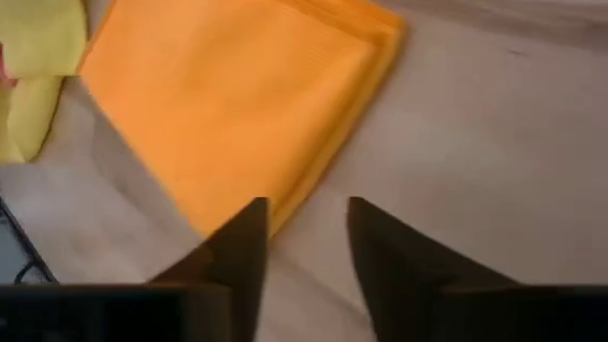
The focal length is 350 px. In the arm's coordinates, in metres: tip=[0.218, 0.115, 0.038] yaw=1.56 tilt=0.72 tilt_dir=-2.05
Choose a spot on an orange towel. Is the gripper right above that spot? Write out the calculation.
Orange towel: at (241, 55)
Spot straight below the gripper: (383, 186)
Offset right in the image ≈ -0.074 m
Offset up in the image ≈ 0.063 m
Image right, in the arm's axes = (cos(yaw), sin(yaw)) = (cos(1.56), sin(1.56)) = (0.011, 1.000)
Image up, in the arm's axes = (-sin(yaw), cos(yaw)) = (-1.000, 0.011)
Move = offset right * image right + offset up * image up = -0.074 * (0.011, 1.000) + 0.063 * (-1.000, 0.011) = (-0.064, -0.073) m
New position = tip + move = (0.218, 0.115) + (-0.064, -0.073) = (0.154, 0.042) m
Length of the move = sqrt((-0.064)^2 + (-0.073)^2) = 0.097 m
Lined up (within 0.02 m)? 0.097 >= 0.02, so no
